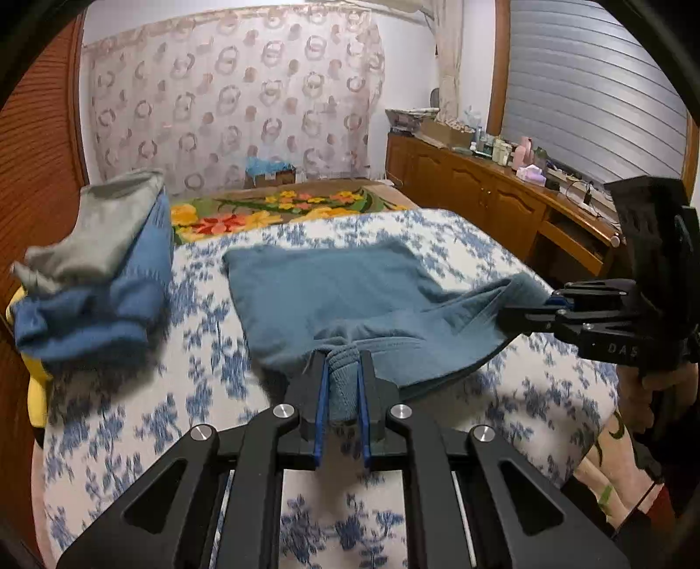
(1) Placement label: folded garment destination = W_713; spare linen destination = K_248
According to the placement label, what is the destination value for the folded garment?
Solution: The destination value for the folded garment is W_713.
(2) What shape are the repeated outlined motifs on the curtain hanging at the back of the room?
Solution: Rings or circles
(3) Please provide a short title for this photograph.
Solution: Robotic Gripper Folding Clothes
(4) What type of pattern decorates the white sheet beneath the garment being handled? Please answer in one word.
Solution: Floral
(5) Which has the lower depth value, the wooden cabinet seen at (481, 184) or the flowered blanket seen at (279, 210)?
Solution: The flowered blanket.
